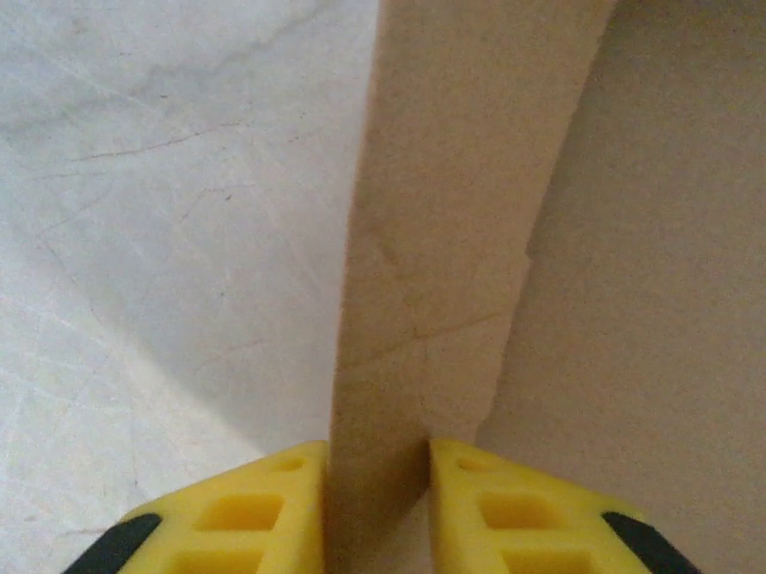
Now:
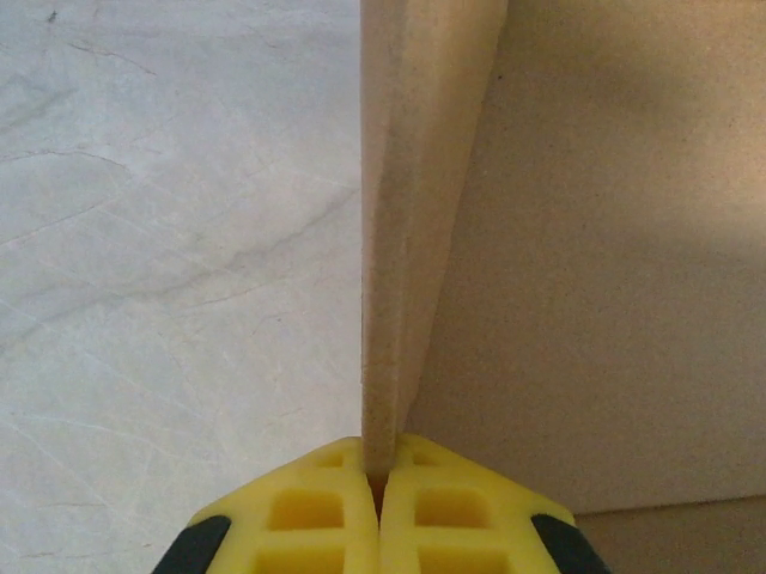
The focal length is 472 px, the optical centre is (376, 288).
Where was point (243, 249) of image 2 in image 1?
[164, 62]
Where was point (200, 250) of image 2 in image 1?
[83, 54]
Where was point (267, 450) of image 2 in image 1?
[208, 397]
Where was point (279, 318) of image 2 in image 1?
[228, 195]
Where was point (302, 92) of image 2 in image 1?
out of view
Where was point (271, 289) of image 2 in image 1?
[214, 143]
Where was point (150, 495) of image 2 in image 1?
[27, 453]
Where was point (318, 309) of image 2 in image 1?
[294, 185]
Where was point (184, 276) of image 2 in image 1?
[57, 102]
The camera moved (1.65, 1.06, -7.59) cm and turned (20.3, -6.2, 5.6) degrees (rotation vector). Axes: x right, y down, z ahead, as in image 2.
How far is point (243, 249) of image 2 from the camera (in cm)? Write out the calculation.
In image 1: (164, 62)
Lens distortion: small
Corrected for the turn = (164, 62) rotated by (-20.3, 6.2, -5.6) degrees = (228, 265)
Shift in y = 265 − 249 = 16 px
Pixels from centre = 265 − 288 = -23 px
Depth = (focal length × move down − pixels from centre × move ahead) / shift = (472 × 1.06 − (-23) × (-7.59)) / 16 = (500.32 − 174.57) / 16 = 325.75 / 16 = 20.4 cm
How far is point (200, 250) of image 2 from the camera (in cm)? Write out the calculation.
In image 1: (83, 54)
Lens distortion: small
Corrected for the turn = (83, 54) rotated by (-20.3, 6.2, -5.6) degrees = (161, 267)
Shift in x = 161 − 200 = -39 px
Pixels from centre = 161 − 376 = -215 px
Depth = (focal length × move right − pixels from centre × move ahead) / shift = (472 × 1.65 − (-215) × (-7.59)) / (-39) = (778.8 − 1631.85) / (-39) = -853.05 / (-39) = 21.9 cm
